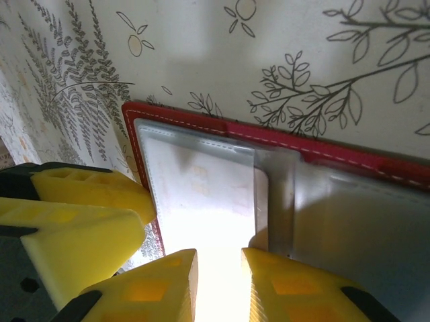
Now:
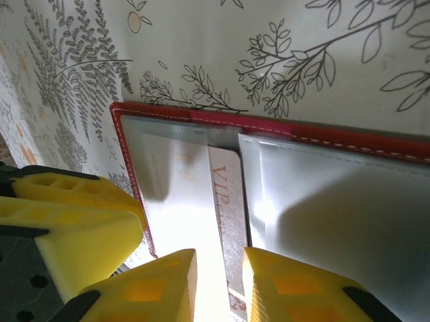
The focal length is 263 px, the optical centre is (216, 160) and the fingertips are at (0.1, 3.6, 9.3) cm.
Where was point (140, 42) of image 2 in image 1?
[142, 66]
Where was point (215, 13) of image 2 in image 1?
[223, 40]
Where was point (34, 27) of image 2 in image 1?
[32, 45]
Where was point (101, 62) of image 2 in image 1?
[102, 84]
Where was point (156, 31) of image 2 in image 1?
[159, 55]
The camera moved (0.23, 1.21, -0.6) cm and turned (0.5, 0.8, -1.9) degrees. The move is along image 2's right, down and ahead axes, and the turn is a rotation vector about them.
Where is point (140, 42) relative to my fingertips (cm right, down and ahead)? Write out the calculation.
Match in image 1: (142, 66)
Lens distortion: small
Without the rotation = (142, 66) rotated by (-0.5, -0.8, 1.9) degrees = (141, 66)
Shift in y = 66 - 42 = 24 px
Pixels from centre = 66 - 160 = -94 px
Depth = (focal length × move down - pixels from centre × move ahead) / shift = (263 × 1.21 - (-94) × (-0.6)) / 24 = (318.23 - 56.4) / 24 = 261.83 / 24 = 10.9 cm
Right of the camera = (x - centre x) × depth / focal length = (140 - 216) × 10.9 / 263 = -3.1 cm
Down from the camera = (y - centre y) × depth / focal length = (42 - 160) × 10.9 / 263 = -4.9 cm
From the fingertips = (right, down, depth) - fingertips = (-3.1, -4.9, 10.9) - (0.1, 3.6, 9.3) = (-3.2, -8.5, 1.6) cm
Between the fingers? no
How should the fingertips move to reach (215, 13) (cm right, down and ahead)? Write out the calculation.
Match in image 1: (223, 40)
Lens distortion: small
Without the rotation = (223, 40) rotated by (-0.5, -0.8, 1.9) degrees = (223, 43)
Shift in y = 43 - 13 = 30 px
Pixels from centre = 43 - 160 = -117 px
Depth = (focal length × move down - pixels from centre × move ahead) / shift = (263 × 1.21 - (-117) × (-0.6)) / 30 = (318.23 - 70.2) / 30 = 248.03 / 30 = 8.3 cm
Right of the camera = (x - centre x) × depth / focal length = (215 - 216) × 8.3 / 263 = 0.0 cm
Down from the camera = (y - centre y) × depth / focal length = (13 - 160) × 8.3 / 263 = -4.6 cm
From the fingertips = (right, down, depth) - fingertips = (0.0, -4.6, 8.3) - (0.1, 3.6, 9.3) = (-0.1, -8.2, -1.0) cm
Between the fingers? no
